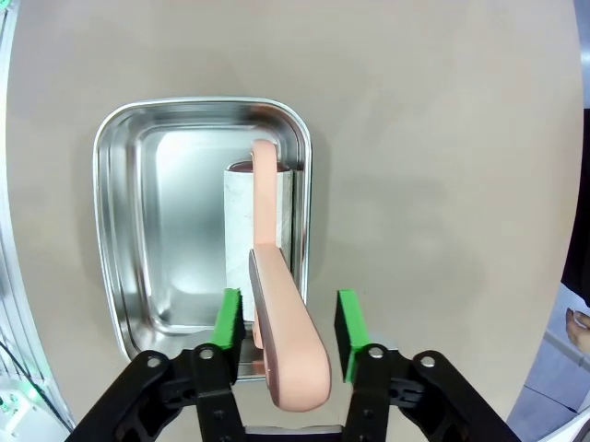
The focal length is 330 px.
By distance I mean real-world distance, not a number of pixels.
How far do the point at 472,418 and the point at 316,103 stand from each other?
0.218 m

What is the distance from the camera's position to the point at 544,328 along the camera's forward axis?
340mm

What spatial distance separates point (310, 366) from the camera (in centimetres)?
9.2

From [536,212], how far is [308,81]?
271 millimetres

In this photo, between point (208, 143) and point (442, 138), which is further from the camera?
point (442, 138)

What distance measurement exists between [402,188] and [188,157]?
167mm

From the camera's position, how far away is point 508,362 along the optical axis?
1.122ft

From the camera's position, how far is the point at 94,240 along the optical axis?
0.229 metres

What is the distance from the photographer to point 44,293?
231mm

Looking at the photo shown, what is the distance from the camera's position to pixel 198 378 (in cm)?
8.8

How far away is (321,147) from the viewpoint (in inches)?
9.52

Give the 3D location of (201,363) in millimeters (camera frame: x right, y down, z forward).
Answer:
(-29, 43, 95)

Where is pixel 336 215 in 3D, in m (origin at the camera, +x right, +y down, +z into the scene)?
(0.031, -0.008, 0.256)

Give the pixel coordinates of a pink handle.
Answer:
[287,342]

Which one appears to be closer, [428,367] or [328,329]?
[428,367]

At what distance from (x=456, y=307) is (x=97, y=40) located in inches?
15.55

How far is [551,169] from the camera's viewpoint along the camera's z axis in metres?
0.283

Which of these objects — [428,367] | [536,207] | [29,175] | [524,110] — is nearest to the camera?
[428,367]
